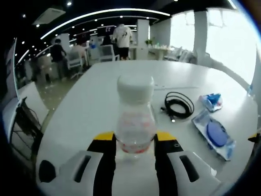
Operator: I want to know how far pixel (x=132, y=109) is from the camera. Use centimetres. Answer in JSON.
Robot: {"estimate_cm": 7.0}
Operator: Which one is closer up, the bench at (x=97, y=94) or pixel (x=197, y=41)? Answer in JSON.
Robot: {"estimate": "bench at (x=97, y=94)"}
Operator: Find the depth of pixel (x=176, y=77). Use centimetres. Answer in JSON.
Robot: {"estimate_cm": 50.0}
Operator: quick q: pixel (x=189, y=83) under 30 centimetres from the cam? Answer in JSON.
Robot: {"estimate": false}
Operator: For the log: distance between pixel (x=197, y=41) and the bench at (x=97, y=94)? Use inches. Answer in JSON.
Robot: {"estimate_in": 127.7}
